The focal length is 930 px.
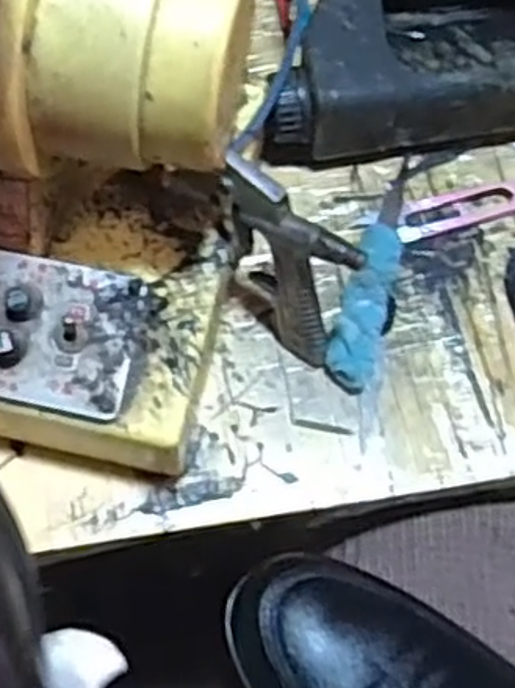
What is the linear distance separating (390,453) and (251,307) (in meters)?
0.11

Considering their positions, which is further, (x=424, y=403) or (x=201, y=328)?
(x=424, y=403)

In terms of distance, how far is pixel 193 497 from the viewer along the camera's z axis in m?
0.47

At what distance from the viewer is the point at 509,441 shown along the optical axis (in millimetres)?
487

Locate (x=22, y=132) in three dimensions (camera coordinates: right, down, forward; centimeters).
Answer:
(-9.3, -8.3, 35.7)

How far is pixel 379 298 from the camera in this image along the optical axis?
504 mm

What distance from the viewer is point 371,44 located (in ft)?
1.69

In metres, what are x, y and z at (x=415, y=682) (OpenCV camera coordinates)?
(0.063, 0.135, 0.403)

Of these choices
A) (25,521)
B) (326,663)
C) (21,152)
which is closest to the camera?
(21,152)

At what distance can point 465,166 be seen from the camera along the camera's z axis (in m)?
0.55

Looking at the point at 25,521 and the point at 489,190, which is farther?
the point at 489,190

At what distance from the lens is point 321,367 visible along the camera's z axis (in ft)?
1.63

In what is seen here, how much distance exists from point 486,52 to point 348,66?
0.427ft

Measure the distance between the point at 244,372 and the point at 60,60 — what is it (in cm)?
21.0

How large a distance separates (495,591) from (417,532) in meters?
0.05

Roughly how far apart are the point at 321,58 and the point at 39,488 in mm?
273

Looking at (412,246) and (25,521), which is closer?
(25,521)

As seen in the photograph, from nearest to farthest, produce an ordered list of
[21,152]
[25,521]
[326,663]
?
[21,152] < [326,663] < [25,521]

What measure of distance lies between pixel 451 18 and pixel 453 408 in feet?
0.86

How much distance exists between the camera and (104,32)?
13.16 inches

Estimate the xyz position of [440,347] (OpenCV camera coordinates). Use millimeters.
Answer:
(98, 1, 508)

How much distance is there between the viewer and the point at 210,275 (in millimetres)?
458

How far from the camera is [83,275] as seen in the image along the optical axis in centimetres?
42.5
